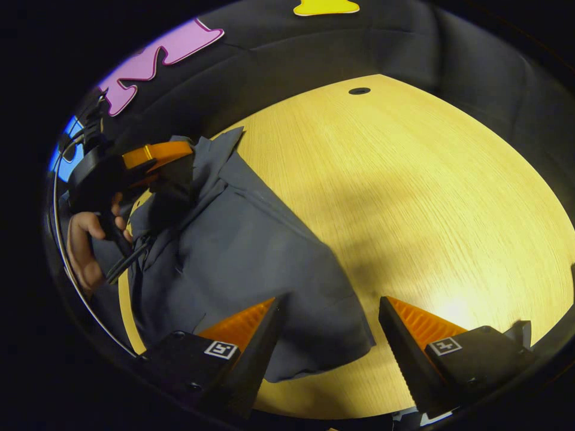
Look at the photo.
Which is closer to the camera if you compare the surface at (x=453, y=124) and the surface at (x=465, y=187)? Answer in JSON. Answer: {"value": "surface at (x=465, y=187)"}
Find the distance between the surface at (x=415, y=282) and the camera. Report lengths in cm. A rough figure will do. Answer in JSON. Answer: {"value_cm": 14}
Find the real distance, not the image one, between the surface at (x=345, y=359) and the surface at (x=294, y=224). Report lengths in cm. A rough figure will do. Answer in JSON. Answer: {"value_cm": 17}
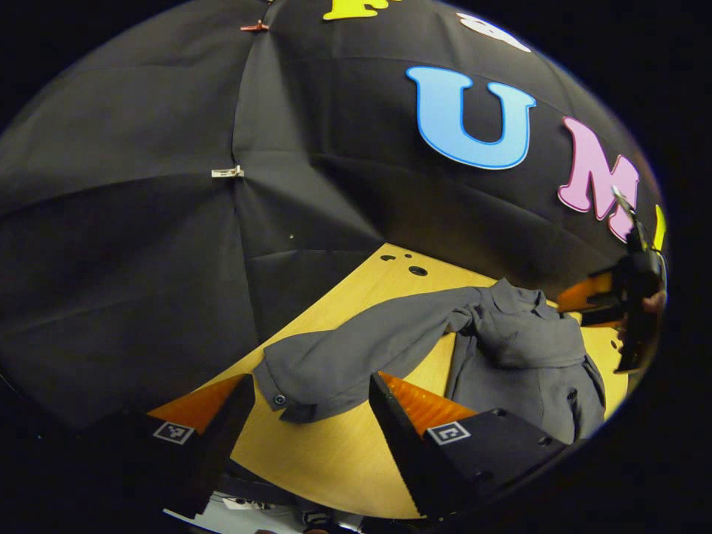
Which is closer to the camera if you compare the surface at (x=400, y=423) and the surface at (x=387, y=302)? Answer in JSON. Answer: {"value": "surface at (x=400, y=423)"}
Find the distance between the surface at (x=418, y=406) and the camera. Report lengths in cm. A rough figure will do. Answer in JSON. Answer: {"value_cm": 10}
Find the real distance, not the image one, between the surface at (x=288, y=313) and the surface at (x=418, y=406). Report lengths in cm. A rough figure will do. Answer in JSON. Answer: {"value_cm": 73}
